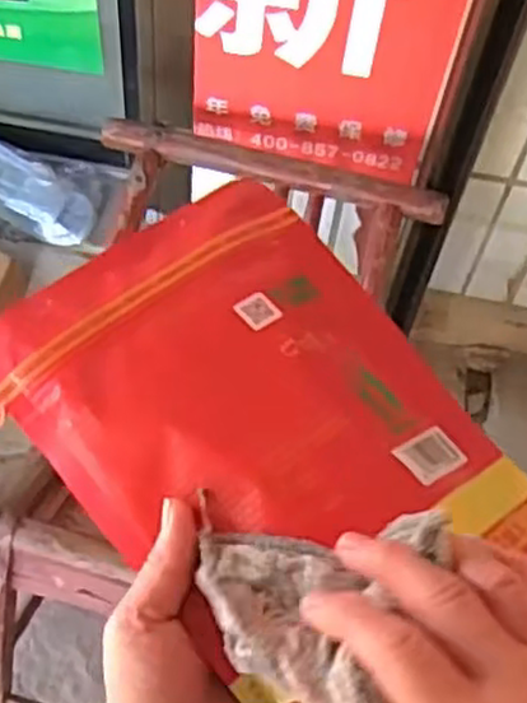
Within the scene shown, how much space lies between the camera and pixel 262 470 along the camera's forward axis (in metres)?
0.366

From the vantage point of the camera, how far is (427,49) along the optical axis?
101.3cm

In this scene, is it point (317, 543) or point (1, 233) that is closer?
point (317, 543)

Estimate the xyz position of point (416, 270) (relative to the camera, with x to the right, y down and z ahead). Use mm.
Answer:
(195, -103, 1139)

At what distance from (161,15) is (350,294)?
0.857 m

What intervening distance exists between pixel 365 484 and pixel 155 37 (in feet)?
3.190

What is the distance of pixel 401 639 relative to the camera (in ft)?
0.926

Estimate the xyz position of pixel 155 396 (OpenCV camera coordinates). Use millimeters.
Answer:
(-47, 20, 385)

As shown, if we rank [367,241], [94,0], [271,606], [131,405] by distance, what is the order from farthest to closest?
[94,0] → [367,241] → [131,405] → [271,606]

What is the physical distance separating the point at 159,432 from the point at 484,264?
98.4cm

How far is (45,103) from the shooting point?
1593mm

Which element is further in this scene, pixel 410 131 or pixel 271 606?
pixel 410 131

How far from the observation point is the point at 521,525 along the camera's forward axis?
37.7 cm

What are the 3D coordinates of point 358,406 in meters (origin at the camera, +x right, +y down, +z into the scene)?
(0.041, 0.024, 0.387)

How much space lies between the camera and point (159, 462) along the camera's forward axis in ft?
1.222

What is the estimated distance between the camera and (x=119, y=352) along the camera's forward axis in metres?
0.396

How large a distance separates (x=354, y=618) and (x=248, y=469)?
90 mm

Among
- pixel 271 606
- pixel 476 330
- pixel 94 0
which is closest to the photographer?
pixel 271 606

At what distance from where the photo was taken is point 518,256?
1.261 m

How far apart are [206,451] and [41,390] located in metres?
0.082

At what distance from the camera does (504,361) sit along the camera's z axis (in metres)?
1.482

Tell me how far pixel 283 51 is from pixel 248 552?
0.827m

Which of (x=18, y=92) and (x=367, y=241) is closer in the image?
(x=367, y=241)
